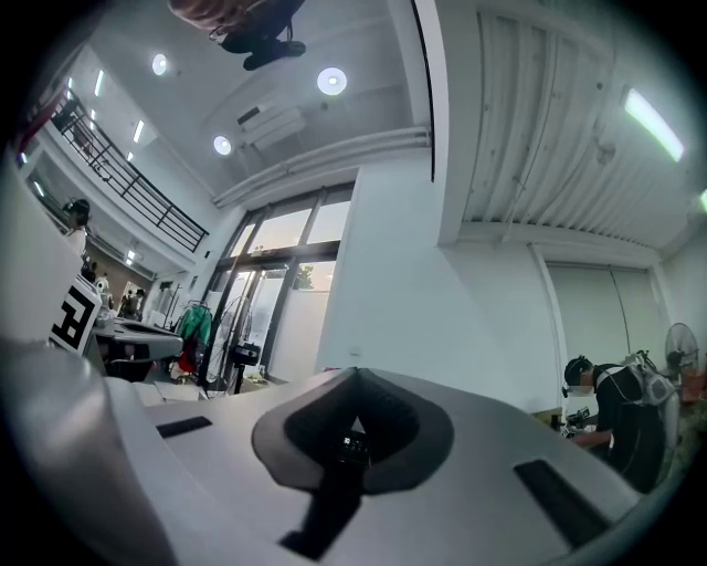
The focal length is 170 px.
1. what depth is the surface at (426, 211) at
It's about 2.13 meters away.
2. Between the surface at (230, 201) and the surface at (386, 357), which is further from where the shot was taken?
The surface at (230, 201) is further.
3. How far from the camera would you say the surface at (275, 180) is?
It's about 3.97 meters away.
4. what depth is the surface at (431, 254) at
1.82 meters, roughly.
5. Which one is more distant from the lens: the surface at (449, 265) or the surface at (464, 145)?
I'd go with the surface at (449, 265).
